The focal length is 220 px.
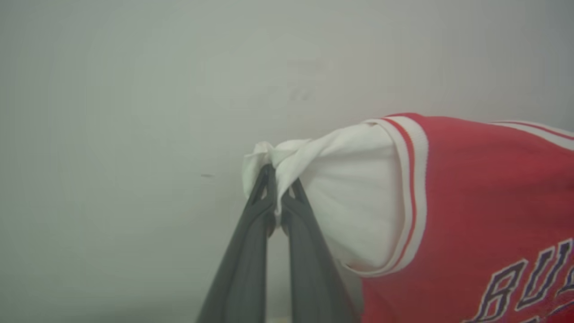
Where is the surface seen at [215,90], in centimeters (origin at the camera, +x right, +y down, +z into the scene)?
(-7.1, -6.7, 22.6)

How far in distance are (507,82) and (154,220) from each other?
1.504 ft

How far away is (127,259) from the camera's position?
0.285 meters

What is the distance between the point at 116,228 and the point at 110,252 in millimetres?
34

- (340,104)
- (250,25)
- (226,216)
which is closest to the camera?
(250,25)

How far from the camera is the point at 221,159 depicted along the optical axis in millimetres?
258

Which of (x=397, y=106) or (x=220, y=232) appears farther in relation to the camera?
(x=220, y=232)

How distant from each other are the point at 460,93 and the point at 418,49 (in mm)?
74

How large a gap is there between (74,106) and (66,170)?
0.286 ft

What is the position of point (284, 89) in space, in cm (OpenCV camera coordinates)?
(0.0, -6.8, 22.8)

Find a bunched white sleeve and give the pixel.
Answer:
(354, 211)

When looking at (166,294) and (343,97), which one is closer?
(343,97)

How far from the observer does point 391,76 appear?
226 mm

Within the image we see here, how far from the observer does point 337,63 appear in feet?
0.720

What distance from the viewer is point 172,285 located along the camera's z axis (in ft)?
1.028

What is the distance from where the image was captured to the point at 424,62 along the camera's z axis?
221 millimetres

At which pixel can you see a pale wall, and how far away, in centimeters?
[134, 89], 22.3 centimeters

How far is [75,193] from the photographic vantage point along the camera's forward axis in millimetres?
270

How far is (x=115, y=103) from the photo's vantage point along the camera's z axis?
22.8cm
